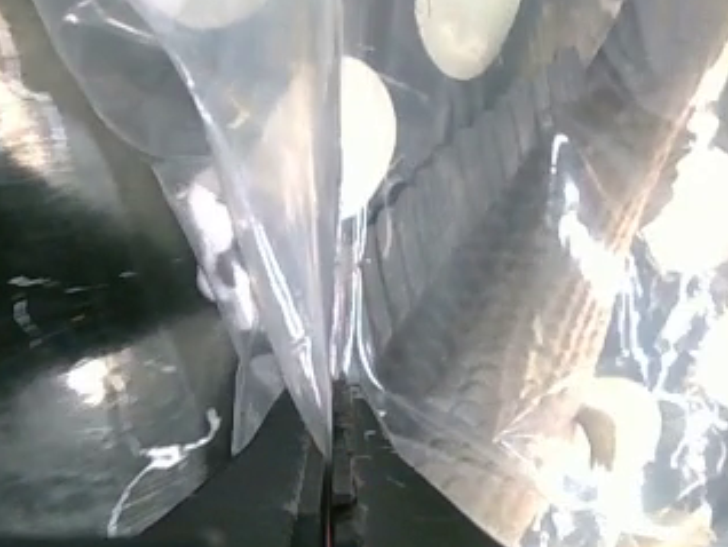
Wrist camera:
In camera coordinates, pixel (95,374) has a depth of 0.162 meters.
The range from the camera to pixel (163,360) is 0.169 meters.
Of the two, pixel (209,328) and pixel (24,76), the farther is pixel (209,328).
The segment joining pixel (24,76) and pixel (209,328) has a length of 0.057 meters.
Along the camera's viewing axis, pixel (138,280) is 0.162 meters out.
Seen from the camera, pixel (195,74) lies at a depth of 0.156 meters.
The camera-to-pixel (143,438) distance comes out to 0.171 meters.
